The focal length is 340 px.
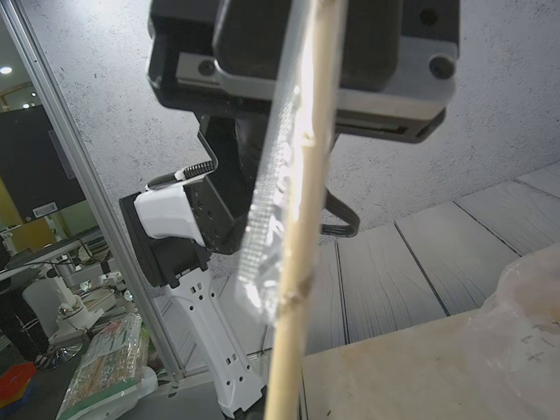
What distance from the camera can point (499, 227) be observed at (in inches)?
28.80

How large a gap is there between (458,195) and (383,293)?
0.818 ft

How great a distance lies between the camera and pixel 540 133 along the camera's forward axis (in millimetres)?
687

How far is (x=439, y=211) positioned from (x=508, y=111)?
0.213 m

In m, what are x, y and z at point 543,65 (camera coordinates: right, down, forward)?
(0.484, -0.246, 0.658)

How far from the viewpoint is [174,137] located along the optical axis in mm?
665

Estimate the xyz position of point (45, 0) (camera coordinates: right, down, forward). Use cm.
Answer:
(-41.7, -34.6, 60.7)

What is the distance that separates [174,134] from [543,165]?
0.734m

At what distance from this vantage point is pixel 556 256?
398mm

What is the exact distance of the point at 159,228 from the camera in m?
0.415

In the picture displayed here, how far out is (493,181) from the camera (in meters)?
0.709

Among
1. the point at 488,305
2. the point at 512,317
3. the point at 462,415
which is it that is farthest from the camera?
the point at 462,415

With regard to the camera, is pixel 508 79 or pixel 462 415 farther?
pixel 508 79

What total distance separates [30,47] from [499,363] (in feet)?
2.727

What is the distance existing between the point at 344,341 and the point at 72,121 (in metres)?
0.726

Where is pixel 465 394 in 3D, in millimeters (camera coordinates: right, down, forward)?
(293, 274, 539)

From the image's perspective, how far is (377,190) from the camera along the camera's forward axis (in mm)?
712

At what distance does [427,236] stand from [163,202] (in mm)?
567

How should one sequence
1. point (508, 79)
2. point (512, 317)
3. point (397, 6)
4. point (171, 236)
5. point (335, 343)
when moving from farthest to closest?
point (335, 343) → point (508, 79) → point (171, 236) → point (512, 317) → point (397, 6)

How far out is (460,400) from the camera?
0.534 m

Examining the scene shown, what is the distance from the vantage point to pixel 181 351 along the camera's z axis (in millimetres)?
769

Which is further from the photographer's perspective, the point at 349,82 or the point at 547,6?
the point at 547,6
